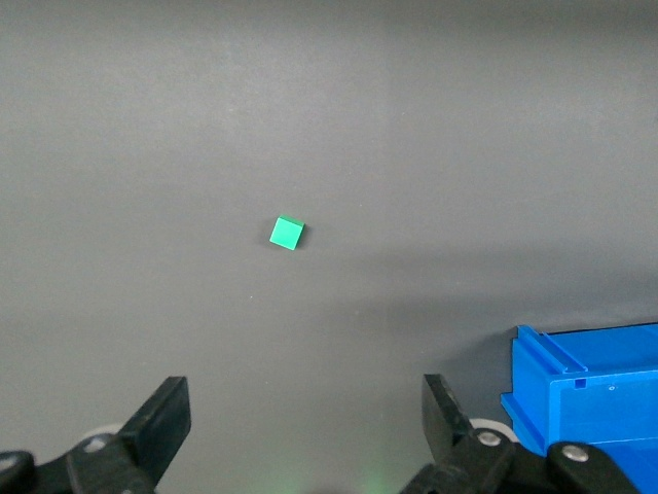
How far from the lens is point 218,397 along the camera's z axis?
641mm

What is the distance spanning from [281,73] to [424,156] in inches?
8.81

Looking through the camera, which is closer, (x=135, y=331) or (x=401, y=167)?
(x=401, y=167)

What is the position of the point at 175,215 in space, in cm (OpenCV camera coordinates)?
(-22.7, -5.2, 57.4)

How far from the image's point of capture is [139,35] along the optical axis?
0.520m

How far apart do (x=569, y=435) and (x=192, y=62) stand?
31.62 inches

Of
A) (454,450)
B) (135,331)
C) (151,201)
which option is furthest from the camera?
(135,331)

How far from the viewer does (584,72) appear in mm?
526

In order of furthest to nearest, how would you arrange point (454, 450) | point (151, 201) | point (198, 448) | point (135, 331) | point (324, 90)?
1. point (198, 448)
2. point (135, 331)
3. point (151, 201)
4. point (324, 90)
5. point (454, 450)

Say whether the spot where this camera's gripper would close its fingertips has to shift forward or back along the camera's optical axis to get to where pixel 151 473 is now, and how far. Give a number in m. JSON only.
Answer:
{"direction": "back", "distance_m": 0.040}

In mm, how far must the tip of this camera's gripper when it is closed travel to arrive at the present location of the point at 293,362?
478

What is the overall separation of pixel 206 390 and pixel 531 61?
67.6 centimetres

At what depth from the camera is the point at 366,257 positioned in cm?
58.6

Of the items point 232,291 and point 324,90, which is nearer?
point 324,90

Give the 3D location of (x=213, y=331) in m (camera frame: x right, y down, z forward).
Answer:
(-0.184, 0.124, 0.615)

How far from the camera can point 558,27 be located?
1.686 ft

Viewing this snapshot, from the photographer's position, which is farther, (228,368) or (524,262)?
(228,368)

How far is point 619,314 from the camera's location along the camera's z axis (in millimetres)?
602

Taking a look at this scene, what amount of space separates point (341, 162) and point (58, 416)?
2.029ft

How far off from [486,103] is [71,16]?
1.836ft

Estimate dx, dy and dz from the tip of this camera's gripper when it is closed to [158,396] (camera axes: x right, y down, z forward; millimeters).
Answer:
(-47, -14, -33)

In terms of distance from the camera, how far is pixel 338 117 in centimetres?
54.3

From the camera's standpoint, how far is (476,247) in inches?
22.86

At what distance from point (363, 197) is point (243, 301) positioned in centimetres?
23.8

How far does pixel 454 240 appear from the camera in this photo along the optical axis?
0.579m

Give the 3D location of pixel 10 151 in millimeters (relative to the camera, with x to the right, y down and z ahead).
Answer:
(-452, -140, 555)

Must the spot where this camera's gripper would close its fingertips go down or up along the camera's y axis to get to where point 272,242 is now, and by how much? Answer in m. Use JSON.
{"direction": "up", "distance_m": 0.075}
